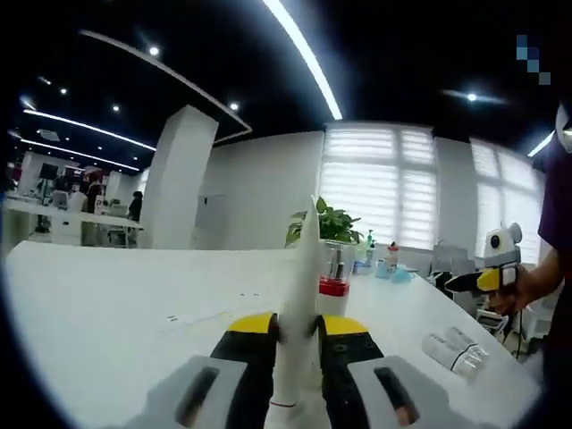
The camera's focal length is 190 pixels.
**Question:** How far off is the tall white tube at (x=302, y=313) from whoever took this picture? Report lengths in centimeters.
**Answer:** Approx. 9.7 cm.

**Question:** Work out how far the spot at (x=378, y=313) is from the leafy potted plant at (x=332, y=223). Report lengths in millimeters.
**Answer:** Approx. 594 mm.

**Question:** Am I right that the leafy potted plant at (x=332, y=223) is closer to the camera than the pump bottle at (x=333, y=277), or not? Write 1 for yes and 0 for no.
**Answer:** 0

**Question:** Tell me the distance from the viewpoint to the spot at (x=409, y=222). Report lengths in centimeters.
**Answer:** Approx. 208.4 cm.

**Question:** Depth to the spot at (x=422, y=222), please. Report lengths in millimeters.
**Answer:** Approx. 2016 mm.

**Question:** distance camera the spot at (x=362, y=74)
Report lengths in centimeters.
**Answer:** Approx. 162.5 cm.

